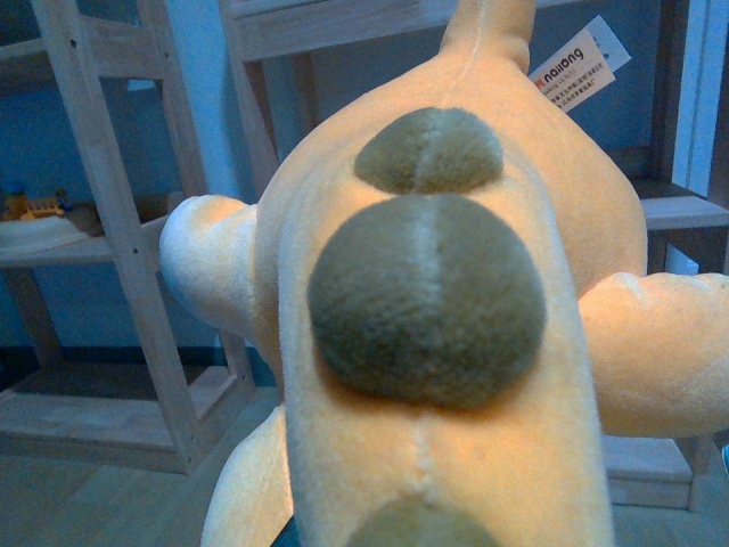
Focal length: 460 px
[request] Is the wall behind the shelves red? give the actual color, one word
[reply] Blue
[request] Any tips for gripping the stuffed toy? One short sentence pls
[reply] Squeeze gently around its soft body and avoid pulling on the paper tag.
[request] If you stretched a string from point [144, 447] straight to the plush toy at pixel [433, 341], how long would it be? (Unit: cm) Leave out the unit.
[reply] 106.2
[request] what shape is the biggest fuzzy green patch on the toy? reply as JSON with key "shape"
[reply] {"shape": "rounded oval"}
[request] Who's farther from the camera here, point [78, 60] or point [144, 447]?
[reply] point [144, 447]
[request] Looking at this photo, what's the depth of the plush toy at pixel [433, 341]? (Unit: cm) Leave out the unit.
[reply] 6.3
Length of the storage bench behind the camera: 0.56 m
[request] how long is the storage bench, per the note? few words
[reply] 0.56 m long
